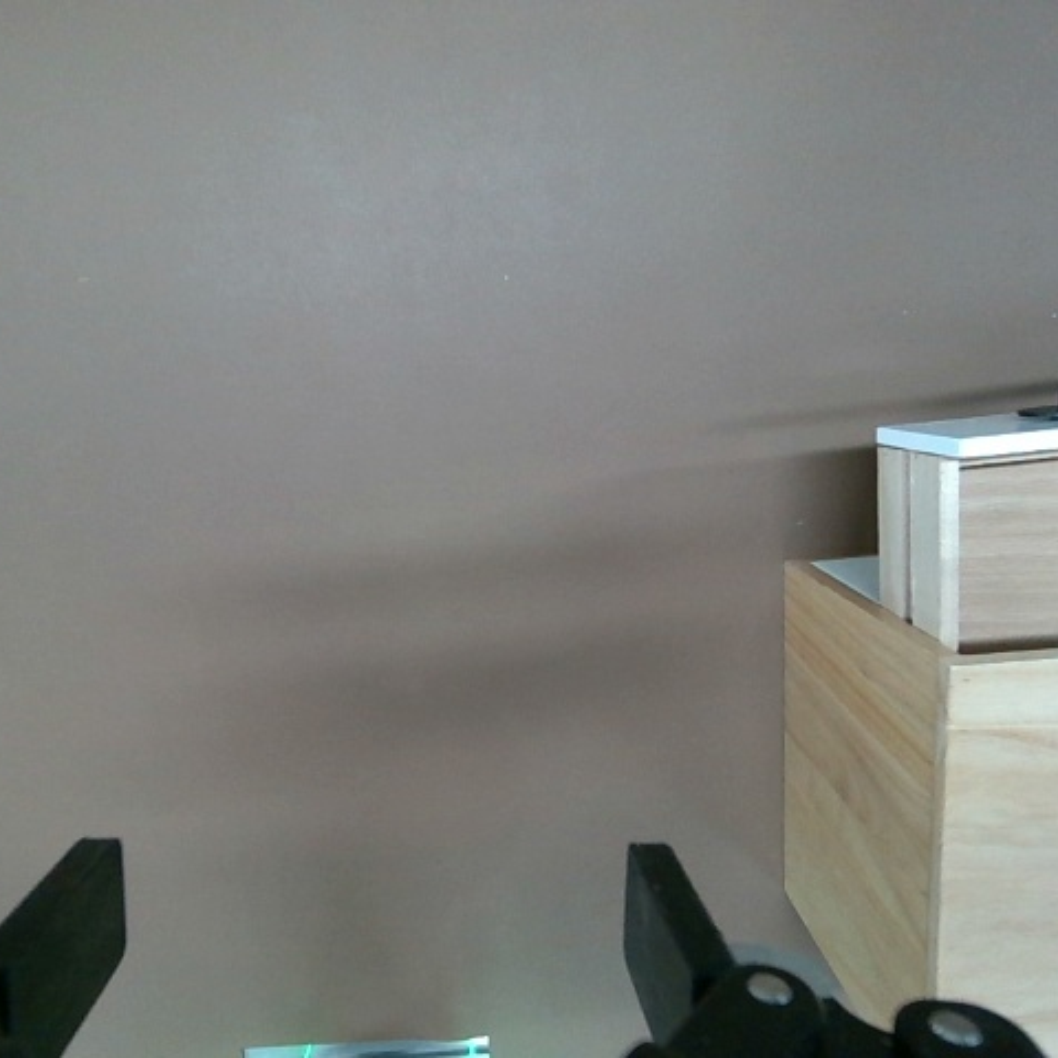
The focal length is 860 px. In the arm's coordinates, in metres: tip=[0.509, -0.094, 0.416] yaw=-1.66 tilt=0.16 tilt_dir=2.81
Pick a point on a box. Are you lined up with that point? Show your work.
Box: pixel (957, 799)
Where the gripper would land: (440, 482)
Error right in the image ≈ 0.243 m
Error up in the image ≈ -0.115 m
Image right, in the arm's axes = (cos(yaw), sin(yaw)) = (cos(-1.66), sin(-1.66)) = (-0.089, -0.996)
Image up, in the arm's axes = (-sin(yaw), cos(yaw)) = (0.996, -0.089)
Move = error right × image right + error up × image up = 0.243 × (-0.089, -0.996) + (-0.115) × (0.996, -0.089) = (-0.136, -0.232) m
Target = tip + move = (0.509, -0.094) + (-0.136, -0.232) = (0.373, -0.326) m
Length of the move = √((-0.136)² + (-0.232)²) = 0.269 m
Lined up (within 0.02 m)? 0.269 ≥ 0.02, so no
